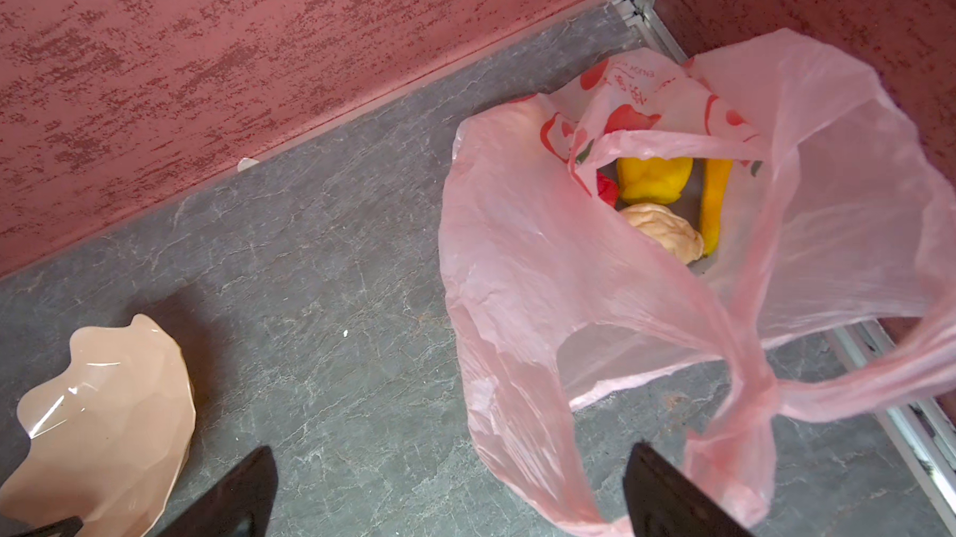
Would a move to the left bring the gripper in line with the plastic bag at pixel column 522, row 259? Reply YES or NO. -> NO
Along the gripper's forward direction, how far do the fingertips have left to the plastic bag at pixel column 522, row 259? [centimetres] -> 15.7
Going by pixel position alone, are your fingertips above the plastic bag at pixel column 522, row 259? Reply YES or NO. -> NO
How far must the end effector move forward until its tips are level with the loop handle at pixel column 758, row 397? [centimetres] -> 2.7
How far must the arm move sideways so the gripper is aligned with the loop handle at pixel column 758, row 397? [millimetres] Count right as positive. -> 108
